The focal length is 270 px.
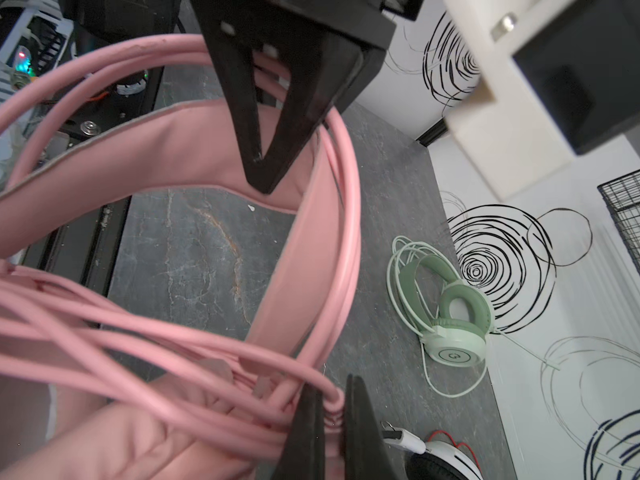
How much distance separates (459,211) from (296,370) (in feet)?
2.669

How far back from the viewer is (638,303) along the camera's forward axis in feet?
1.523

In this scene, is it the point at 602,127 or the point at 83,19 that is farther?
the point at 83,19

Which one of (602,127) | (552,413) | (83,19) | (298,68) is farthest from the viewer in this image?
(552,413)

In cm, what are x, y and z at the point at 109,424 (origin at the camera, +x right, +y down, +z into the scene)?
(-5.2, 4.3, 7.0)

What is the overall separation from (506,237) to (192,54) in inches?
29.86

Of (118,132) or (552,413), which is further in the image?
(552,413)

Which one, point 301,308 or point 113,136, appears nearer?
point 301,308

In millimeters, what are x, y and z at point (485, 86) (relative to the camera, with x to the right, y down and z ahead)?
(45, -39, 71)

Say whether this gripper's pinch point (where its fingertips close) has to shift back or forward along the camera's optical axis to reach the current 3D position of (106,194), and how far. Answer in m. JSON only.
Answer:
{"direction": "forward", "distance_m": 0.043}

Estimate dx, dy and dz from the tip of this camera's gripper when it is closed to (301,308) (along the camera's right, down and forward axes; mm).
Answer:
(-10, -26, 4)

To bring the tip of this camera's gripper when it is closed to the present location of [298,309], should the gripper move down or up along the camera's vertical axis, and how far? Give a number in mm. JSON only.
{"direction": "up", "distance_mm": 26}

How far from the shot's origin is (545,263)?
58.7 cm

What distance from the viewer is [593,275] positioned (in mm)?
520

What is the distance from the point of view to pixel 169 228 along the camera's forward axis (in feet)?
1.038

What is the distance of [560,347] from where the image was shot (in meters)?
0.541

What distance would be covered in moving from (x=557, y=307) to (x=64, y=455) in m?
0.758

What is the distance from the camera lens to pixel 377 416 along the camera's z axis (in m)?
0.388

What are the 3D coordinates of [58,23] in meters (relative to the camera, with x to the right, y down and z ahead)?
(-0.304, -0.237, 0.324)

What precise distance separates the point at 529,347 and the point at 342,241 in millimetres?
706

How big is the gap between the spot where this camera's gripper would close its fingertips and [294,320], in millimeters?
26

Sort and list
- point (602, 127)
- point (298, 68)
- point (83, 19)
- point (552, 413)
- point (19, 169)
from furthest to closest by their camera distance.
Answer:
1. point (552, 413)
2. point (83, 19)
3. point (19, 169)
4. point (298, 68)
5. point (602, 127)

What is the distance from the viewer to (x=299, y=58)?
0.296 feet

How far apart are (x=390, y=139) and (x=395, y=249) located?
1.049ft

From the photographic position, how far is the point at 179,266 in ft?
1.010

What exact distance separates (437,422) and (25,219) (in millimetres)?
555

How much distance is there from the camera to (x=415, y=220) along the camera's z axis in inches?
25.32
